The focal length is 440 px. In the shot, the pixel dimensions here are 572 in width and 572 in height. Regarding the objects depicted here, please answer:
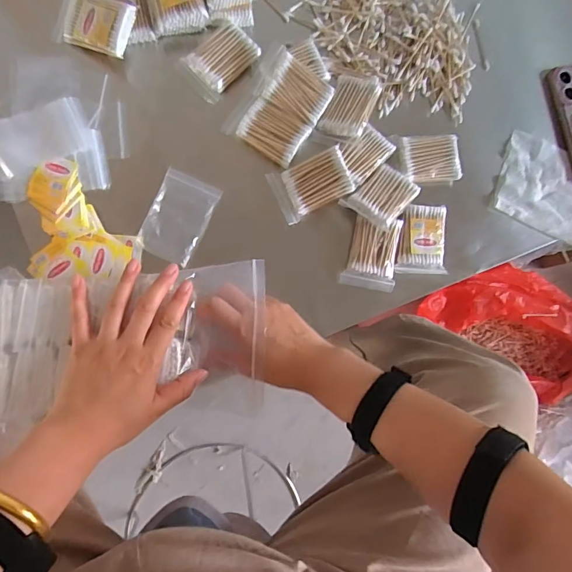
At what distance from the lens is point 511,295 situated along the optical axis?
92.7 centimetres

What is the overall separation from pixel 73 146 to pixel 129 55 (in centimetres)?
14.2

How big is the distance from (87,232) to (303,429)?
64.8cm

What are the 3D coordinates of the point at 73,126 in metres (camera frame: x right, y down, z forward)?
(-0.236, -0.177, 0.487)

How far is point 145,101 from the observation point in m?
0.507

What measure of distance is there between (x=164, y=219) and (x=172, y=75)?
16.9cm

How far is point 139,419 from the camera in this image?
1.263 feet

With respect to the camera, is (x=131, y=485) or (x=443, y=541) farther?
(x=131, y=485)

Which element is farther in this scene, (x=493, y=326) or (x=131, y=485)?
(x=493, y=326)

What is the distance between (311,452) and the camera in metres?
0.950

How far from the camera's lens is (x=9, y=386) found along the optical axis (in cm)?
40.2

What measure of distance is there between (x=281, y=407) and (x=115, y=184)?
614mm

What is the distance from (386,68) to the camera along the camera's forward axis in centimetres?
55.0

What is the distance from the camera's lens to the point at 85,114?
1.640ft

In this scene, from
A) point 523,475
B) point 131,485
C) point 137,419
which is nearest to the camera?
point 523,475

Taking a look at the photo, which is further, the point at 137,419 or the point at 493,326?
the point at 493,326

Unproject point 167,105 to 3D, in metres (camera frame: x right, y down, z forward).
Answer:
(-0.136, -0.207, 0.505)

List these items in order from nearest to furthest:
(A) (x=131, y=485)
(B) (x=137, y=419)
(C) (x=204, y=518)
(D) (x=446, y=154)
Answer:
(B) (x=137, y=419), (C) (x=204, y=518), (D) (x=446, y=154), (A) (x=131, y=485)

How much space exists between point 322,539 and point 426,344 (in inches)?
12.35

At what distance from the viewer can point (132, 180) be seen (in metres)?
0.501

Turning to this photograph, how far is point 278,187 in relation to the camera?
20.37 inches

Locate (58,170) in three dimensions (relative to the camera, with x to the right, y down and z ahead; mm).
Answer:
(-251, -127, 484)

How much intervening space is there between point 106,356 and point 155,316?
56 mm
